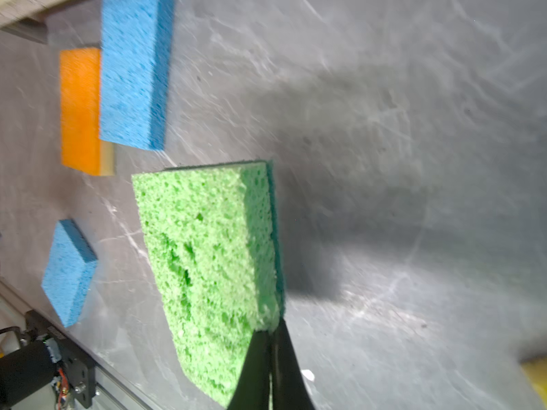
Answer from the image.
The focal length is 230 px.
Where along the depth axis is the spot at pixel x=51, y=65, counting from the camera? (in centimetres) The spot at pixel x=51, y=65 sits about 28.8 cm away.
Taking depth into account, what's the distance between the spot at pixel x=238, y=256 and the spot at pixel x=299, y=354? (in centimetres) That's roughly 12.7 cm.
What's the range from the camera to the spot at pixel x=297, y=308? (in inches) Somewhere near 6.6 in.
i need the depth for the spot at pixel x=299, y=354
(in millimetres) 172 mm from the camera.
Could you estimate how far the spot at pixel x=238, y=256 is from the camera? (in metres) Depth: 0.084 m.
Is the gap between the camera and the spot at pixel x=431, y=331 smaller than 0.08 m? No.
